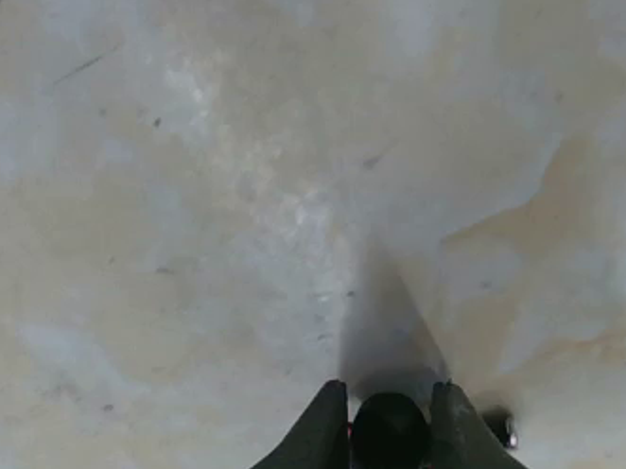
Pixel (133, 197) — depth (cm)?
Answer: 14.3 cm
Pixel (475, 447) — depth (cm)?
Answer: 10.7 cm
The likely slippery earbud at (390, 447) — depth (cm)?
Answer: 14.3 cm
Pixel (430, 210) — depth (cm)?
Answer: 13.2 cm
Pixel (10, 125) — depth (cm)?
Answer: 14.2 cm
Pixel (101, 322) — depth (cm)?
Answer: 15.8 cm
